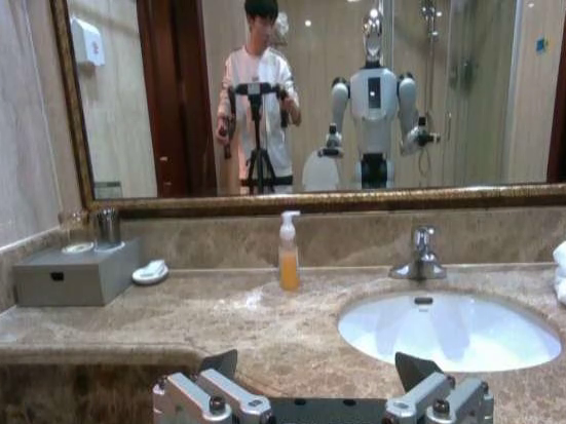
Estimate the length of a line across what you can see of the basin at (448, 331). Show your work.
Actual size ≈ 46.6 cm
Opposite edges: (338, 331), (555, 331)
Size in pixels = 555 − 338 = 217 px
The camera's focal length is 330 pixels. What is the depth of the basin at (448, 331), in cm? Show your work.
Distance from the camera = focal length × actual size ÷ size in pixels = 330 × 46.6 ÷ 217 = 70.9 cm
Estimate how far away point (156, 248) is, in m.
1.045
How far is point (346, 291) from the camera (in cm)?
89.1
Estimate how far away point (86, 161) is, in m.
1.125
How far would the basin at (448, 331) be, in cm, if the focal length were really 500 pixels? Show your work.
Distance from the camera = focal length × actual size ÷ size in pixels = 500 × 46.6 ÷ 217 = 107.4 cm
